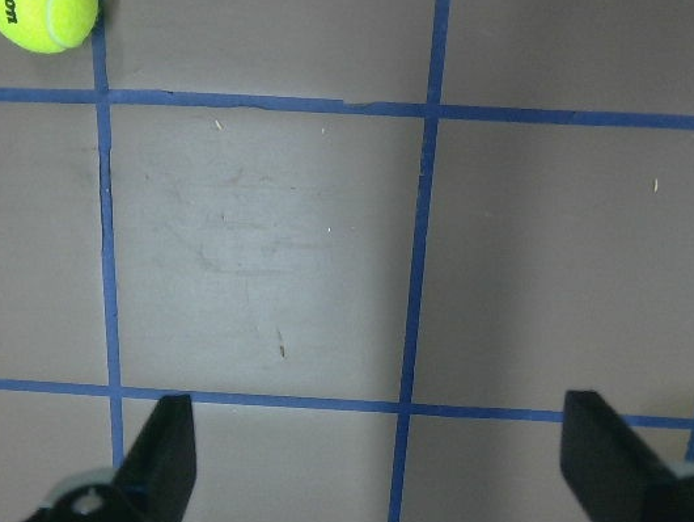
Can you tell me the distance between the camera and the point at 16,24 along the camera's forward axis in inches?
14.48

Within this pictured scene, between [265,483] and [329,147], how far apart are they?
0.290 m

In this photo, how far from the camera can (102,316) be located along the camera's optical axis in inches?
19.07

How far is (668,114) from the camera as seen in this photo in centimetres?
43.8

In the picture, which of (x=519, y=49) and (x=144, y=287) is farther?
(x=144, y=287)

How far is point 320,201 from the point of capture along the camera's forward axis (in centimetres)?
45.7

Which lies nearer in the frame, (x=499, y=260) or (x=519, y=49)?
(x=519, y=49)

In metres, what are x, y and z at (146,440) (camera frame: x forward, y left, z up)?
(0.119, 0.039, -0.035)

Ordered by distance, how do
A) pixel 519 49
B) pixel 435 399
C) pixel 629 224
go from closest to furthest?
pixel 519 49 → pixel 629 224 → pixel 435 399

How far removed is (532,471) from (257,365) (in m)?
0.247

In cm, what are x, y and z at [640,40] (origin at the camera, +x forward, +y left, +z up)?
(42.4, -20.2, 15.2)

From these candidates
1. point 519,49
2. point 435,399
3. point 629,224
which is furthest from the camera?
point 435,399

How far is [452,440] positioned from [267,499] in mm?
167

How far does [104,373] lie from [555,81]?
41.3 cm

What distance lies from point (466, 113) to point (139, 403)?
1.140 feet

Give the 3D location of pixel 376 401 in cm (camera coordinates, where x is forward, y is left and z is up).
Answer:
(50.3, -2.4, -11.5)

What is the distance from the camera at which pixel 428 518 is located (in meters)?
0.533

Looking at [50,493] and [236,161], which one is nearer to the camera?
[236,161]

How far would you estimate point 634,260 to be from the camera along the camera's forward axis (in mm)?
468

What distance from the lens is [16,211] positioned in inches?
18.16

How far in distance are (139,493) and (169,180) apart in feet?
1.222

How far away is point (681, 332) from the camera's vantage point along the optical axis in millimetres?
484

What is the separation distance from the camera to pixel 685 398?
0.500 metres
